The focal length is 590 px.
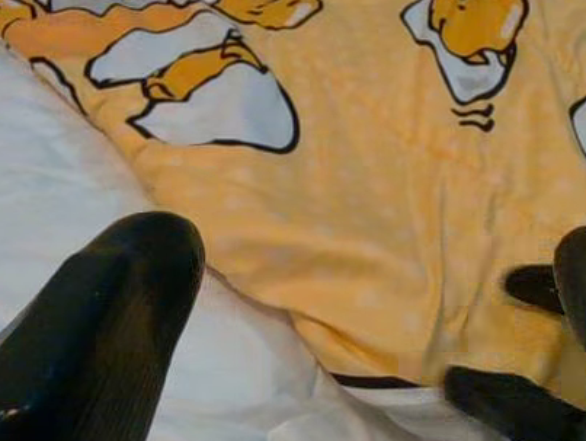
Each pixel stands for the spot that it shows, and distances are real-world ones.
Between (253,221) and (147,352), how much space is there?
0.816 feet

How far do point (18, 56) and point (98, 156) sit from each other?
16.7 cm

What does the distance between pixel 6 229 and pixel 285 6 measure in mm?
328

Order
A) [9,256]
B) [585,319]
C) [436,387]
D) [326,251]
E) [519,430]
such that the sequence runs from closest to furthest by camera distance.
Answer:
1. [585,319]
2. [519,430]
3. [436,387]
4. [326,251]
5. [9,256]

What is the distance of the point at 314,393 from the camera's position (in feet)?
1.033

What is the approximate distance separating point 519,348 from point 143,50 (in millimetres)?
386

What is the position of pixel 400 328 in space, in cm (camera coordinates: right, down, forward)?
(5.6, 5.6, 30.3)

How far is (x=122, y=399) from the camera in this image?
0.075 meters

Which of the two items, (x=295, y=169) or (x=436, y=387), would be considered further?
(x=295, y=169)

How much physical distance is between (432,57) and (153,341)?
457 mm

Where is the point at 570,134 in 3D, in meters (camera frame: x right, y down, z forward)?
(0.208, -0.064, 0.421)

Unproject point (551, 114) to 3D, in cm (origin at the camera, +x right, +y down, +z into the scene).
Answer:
(19.9, -8.1, 43.4)

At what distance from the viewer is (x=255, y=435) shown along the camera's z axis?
0.971 ft

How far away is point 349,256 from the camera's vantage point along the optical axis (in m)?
0.318

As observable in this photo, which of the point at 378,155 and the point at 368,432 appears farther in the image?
the point at 378,155

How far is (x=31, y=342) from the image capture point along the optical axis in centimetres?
6.5

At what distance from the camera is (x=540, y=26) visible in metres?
0.520

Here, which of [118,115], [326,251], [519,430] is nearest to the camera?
[519,430]

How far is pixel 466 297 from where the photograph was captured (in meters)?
0.322

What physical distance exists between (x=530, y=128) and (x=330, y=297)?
220mm

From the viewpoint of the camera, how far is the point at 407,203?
372 mm

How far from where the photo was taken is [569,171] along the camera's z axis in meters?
0.398

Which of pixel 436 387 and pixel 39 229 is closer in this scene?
pixel 436 387
